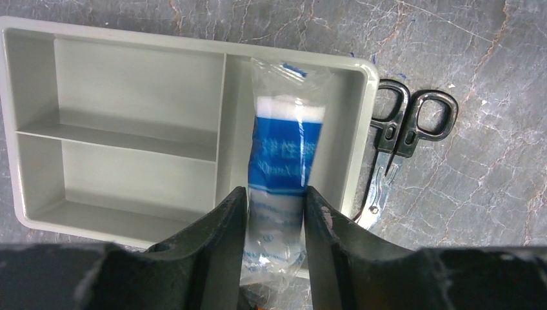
At what distance from the camera does the point at (298, 88) appear in metres?
0.119 m.
At what distance from the camera does the point at (264, 95) appear in metres?
0.120 m.
At what distance from the camera does the point at (269, 104) appear in metres?
0.118 m.
At what distance from the camera does the point at (52, 227) appear in metres?
0.200 m.
At what distance from the camera does the point at (179, 234) appear in metres?
0.082 m.
At what distance from the camera does the point at (266, 99) appear in metres?
0.119 m.
What's the distance to the point at (223, 284) from the camera position in metres?
0.082 m.
